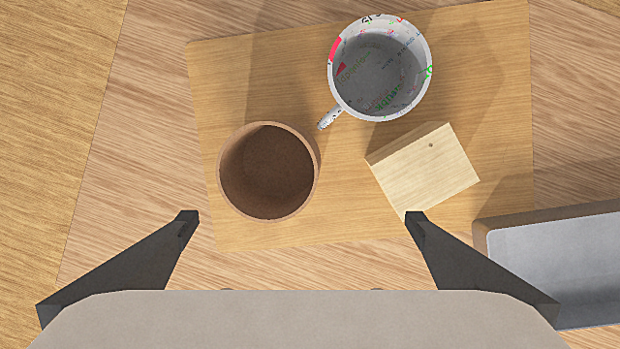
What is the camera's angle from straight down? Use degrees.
9

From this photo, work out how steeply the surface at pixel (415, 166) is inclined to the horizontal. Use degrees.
0

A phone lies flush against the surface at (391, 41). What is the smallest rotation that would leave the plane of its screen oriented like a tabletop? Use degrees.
87

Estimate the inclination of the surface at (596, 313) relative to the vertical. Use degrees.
0

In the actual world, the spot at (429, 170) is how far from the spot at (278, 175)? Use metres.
0.185

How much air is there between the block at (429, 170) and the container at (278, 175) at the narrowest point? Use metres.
0.053

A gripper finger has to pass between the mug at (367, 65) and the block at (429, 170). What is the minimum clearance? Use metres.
0.032

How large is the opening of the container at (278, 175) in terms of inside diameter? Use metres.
0.095

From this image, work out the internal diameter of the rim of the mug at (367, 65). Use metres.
0.085

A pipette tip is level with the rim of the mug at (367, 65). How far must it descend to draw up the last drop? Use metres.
0.107

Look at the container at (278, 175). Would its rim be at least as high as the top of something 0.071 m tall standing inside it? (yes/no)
Yes.

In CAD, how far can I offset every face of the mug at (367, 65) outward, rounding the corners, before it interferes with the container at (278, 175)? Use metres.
0.014

